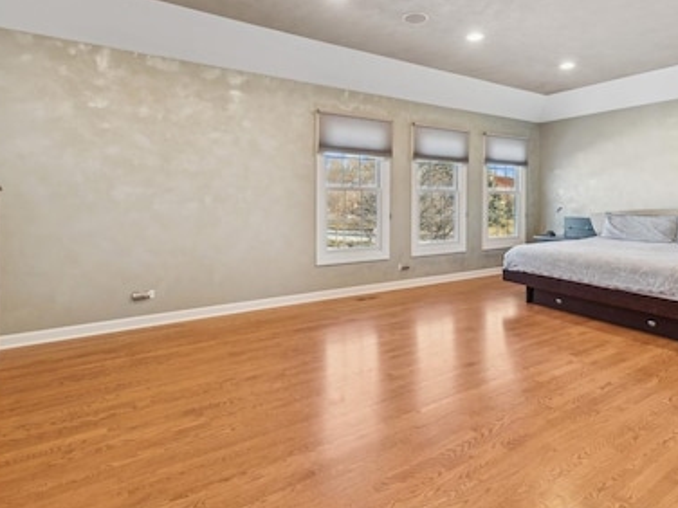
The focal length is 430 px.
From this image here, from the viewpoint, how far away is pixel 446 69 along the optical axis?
4948mm

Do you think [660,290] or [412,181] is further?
[412,181]

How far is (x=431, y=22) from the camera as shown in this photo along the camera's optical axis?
142 inches

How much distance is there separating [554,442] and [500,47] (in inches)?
148

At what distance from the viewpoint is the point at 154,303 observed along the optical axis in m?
4.28

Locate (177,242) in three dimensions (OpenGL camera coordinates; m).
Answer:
(-1.50, 0.15, -4.32)

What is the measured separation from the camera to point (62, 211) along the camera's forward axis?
3834 mm

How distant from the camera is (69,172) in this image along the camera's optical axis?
3.81 meters

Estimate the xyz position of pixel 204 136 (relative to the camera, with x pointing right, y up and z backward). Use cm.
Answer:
(-129, 119, -429)

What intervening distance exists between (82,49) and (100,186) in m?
1.17

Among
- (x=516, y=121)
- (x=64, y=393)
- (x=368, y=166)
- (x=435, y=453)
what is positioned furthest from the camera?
(x=516, y=121)

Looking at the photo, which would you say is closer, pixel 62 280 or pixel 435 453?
pixel 435 453

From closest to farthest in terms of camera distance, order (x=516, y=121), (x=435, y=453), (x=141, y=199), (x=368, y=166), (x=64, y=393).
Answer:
(x=435, y=453) → (x=64, y=393) → (x=141, y=199) → (x=368, y=166) → (x=516, y=121)

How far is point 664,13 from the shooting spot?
3.19 meters

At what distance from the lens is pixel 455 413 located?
97.1 inches

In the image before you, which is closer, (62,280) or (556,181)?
(62,280)

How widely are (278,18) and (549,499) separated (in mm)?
3869

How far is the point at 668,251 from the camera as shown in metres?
4.13

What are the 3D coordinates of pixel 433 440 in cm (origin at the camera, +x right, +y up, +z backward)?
(49, -90, -223)

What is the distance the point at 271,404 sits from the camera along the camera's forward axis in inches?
106

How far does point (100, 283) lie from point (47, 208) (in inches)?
29.6

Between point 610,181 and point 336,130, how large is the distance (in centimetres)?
404

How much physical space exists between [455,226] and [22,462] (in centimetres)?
520
